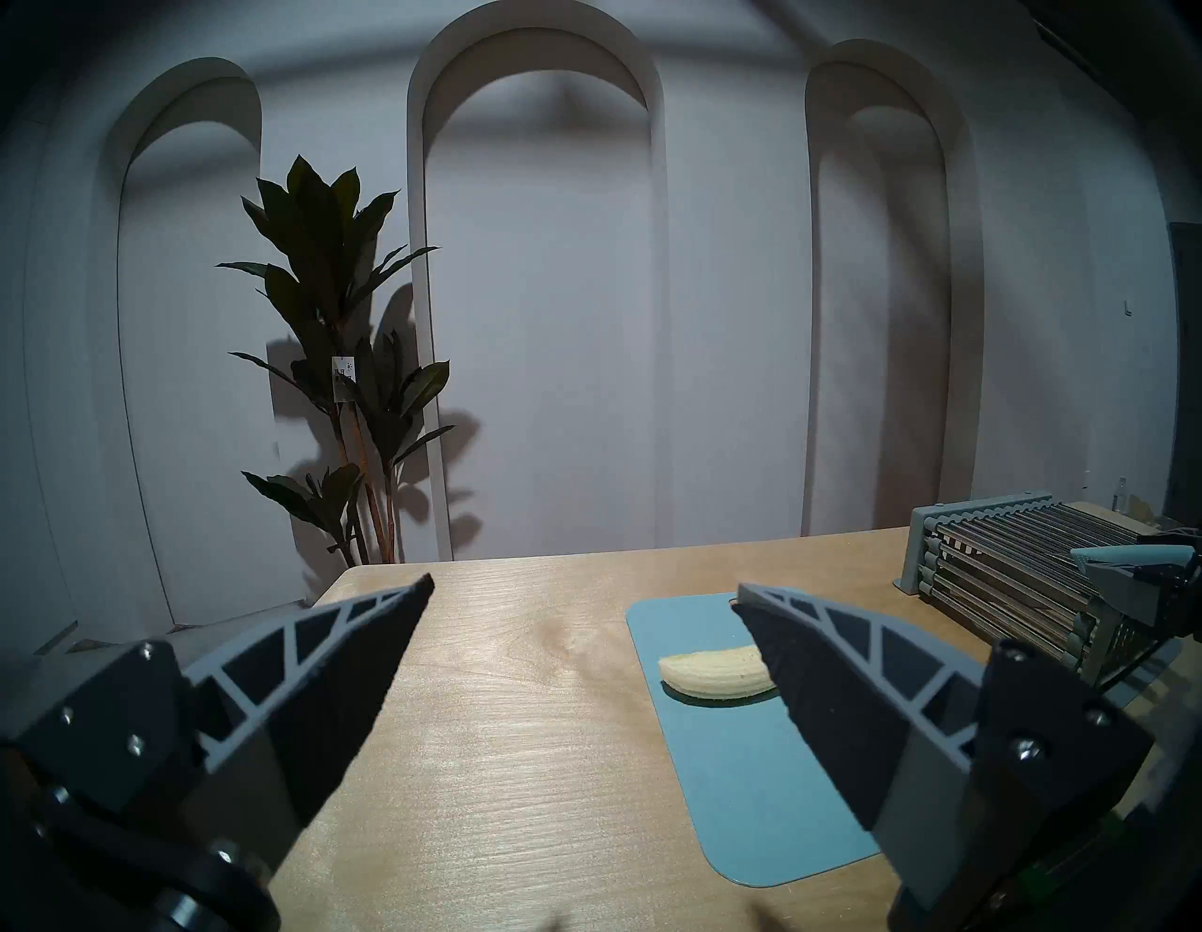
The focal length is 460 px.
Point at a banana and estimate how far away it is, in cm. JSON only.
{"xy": [707, 674], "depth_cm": 31.0}
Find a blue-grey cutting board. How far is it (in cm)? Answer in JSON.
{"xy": [770, 817], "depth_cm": 22.0}
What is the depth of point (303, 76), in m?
1.17
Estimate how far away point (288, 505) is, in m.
1.19
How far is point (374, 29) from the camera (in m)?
1.16
